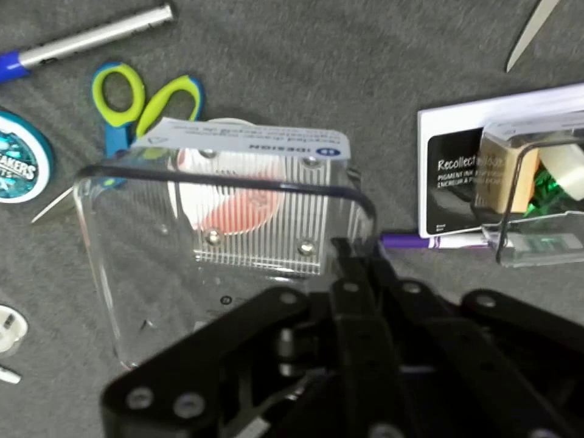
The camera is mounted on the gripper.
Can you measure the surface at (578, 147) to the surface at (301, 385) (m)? Somewhere around 0.321 meters.
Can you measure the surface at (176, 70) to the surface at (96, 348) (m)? Somewhere around 0.324 meters.
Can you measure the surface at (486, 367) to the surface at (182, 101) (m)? Somewhere around 0.324 meters.
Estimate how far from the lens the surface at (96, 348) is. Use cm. Roughly 49.1 centimeters from the viewpoint.
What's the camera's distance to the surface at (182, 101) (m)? Depth: 0.360 meters.
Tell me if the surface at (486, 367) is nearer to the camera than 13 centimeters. Yes.
